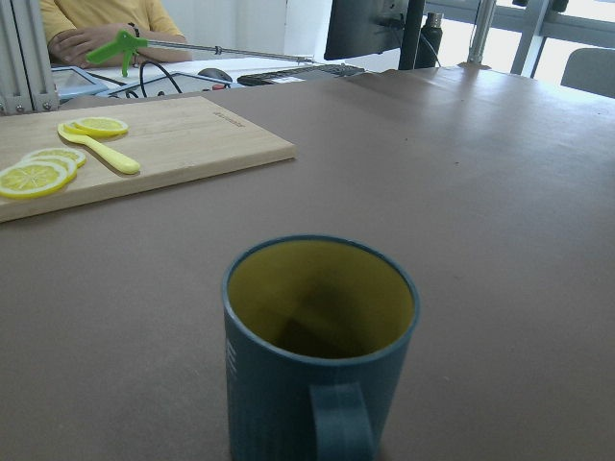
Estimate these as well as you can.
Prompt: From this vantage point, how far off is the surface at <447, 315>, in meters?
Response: Depth: 0.329 m.

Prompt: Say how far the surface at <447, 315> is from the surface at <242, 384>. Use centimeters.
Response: Roughly 20.1 cm in a straight line.

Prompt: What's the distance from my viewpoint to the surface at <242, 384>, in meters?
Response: 0.175 m.

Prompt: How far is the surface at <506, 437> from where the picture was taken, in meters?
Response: 0.245 m.

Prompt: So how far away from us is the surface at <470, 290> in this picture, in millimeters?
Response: 359 mm, roughly.

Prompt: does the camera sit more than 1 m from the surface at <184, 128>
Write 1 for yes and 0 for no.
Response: 0

